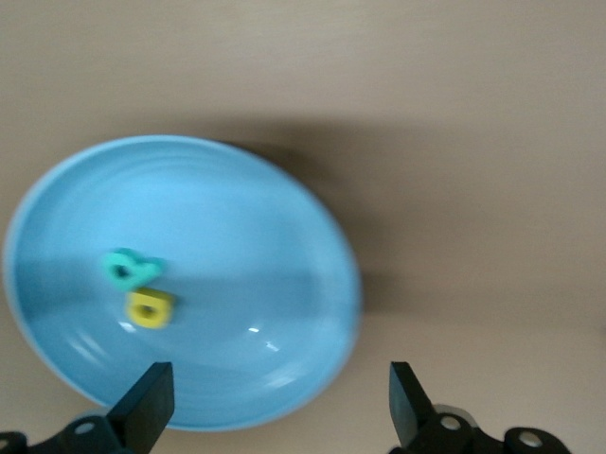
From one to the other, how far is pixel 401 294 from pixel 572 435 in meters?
0.201

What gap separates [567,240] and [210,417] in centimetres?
25.9

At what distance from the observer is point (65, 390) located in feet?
0.873

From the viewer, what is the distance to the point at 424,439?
9.7 centimetres

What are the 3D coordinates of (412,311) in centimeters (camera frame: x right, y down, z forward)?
(7.1, 5.3, 24.3)

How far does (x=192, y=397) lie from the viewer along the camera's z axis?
0.829ft

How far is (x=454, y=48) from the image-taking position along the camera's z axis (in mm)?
184

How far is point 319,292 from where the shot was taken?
8.84 inches

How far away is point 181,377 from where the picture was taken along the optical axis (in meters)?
0.252

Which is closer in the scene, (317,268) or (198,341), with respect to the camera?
(317,268)

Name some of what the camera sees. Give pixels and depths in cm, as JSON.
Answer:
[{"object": "blue plate", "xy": [246, 236], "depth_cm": 21.5}]

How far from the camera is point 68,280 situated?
219mm

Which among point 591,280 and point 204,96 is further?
point 591,280

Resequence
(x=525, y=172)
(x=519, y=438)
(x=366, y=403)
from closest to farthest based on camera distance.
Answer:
(x=519, y=438) → (x=525, y=172) → (x=366, y=403)

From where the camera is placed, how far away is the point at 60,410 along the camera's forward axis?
0.898 ft

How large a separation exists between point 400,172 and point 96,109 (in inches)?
6.62

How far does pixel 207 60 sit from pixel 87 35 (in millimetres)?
59

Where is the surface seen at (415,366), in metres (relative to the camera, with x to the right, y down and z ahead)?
(0.078, 0.097, 0.261)
